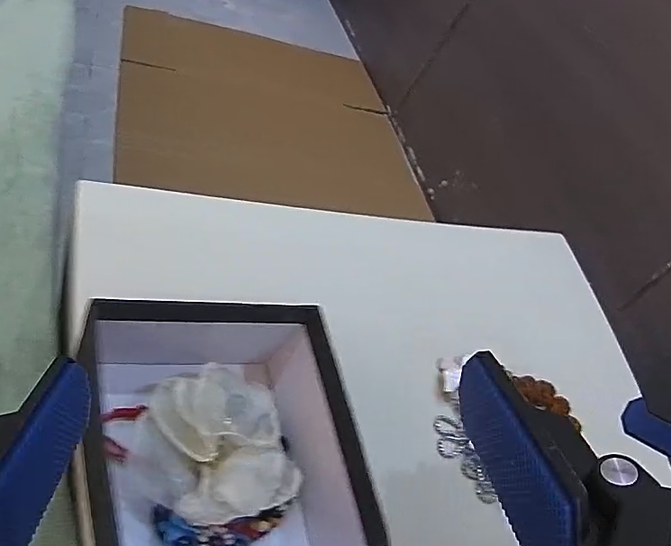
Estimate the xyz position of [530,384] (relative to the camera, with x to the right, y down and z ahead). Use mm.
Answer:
(133, 77, 356)

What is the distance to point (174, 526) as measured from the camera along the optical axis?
207 mm

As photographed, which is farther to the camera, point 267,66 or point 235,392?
point 267,66

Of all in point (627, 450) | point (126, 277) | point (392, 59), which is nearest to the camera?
point (126, 277)

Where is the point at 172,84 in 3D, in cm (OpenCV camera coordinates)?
(-34.4, -40.1, 109.5)

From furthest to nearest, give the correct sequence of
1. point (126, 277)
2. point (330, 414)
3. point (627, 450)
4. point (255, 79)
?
point (255, 79) > point (627, 450) > point (126, 277) > point (330, 414)

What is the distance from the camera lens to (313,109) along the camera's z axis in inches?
50.08

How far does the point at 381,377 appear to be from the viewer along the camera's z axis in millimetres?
328

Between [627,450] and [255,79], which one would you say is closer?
[627,450]

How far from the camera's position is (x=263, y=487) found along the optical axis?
0.711ft

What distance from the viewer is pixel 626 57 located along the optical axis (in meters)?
0.81

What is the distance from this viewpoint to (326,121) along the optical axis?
1265mm

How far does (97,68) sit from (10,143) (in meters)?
0.85

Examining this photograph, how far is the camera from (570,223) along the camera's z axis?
0.92 meters

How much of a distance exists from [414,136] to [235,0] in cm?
66.7

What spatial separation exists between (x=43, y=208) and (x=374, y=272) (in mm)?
216

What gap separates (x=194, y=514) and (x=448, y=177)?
109.5cm

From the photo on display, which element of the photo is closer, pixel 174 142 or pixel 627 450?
pixel 627 450

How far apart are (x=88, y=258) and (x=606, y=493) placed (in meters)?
0.27

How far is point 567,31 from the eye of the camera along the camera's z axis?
0.91m

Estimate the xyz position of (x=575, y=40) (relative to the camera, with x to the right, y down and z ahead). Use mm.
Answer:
(460, -417, 901)

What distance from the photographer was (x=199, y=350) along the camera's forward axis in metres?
0.25

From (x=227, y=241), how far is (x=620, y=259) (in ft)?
2.41
